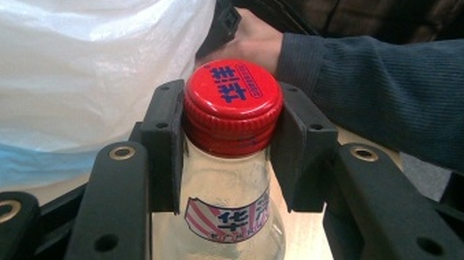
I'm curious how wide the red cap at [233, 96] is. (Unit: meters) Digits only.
0.027
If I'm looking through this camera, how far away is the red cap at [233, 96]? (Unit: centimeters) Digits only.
8.8
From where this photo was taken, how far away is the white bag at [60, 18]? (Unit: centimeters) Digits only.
12.1
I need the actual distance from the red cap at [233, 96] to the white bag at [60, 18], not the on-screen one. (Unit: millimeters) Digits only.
81
